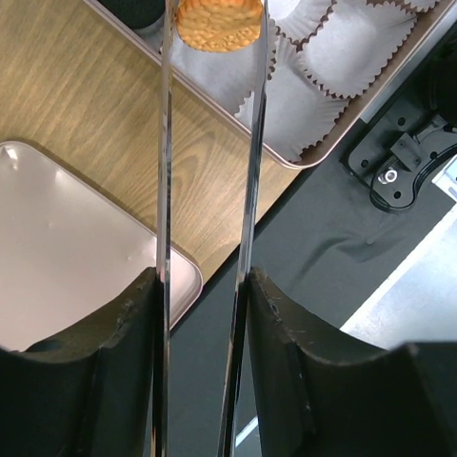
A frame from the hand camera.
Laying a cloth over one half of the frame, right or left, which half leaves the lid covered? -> left
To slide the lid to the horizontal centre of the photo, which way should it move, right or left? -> right
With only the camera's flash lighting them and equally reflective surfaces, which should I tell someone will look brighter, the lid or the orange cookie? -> the orange cookie
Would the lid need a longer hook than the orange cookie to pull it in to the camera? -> yes
